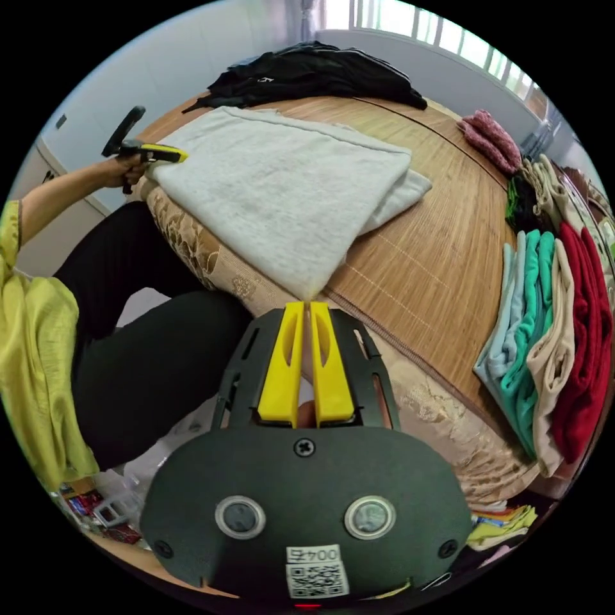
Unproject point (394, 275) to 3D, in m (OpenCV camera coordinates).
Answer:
(0.115, -0.047, 0.218)

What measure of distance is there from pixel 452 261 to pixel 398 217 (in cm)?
11.4

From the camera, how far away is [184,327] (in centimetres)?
19.1

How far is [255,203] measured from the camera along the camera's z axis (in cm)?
21.5

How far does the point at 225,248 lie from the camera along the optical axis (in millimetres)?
232

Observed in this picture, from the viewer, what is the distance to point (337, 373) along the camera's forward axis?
0.074m

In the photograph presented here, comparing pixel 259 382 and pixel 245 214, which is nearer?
pixel 259 382

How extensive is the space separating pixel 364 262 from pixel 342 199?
8.6cm

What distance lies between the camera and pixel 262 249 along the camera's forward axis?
7.68 inches

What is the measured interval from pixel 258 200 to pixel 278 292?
0.137 meters

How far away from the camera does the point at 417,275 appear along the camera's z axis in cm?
21.9

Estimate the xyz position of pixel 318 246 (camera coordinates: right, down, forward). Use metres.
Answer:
(0.010, -0.069, 0.184)

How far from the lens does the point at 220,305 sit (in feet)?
0.746

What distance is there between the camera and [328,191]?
0.210 m

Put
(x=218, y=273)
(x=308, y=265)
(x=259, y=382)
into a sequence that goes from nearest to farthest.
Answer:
(x=259, y=382)
(x=308, y=265)
(x=218, y=273)

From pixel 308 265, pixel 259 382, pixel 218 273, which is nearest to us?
pixel 259 382

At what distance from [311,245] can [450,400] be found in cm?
27.5

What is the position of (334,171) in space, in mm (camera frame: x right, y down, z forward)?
(41, -220, 228)

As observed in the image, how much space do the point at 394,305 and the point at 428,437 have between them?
19.5cm

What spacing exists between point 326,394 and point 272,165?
32.7 centimetres

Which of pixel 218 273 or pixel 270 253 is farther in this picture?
pixel 218 273

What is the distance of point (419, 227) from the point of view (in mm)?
238

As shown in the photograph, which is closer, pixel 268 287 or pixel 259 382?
pixel 259 382
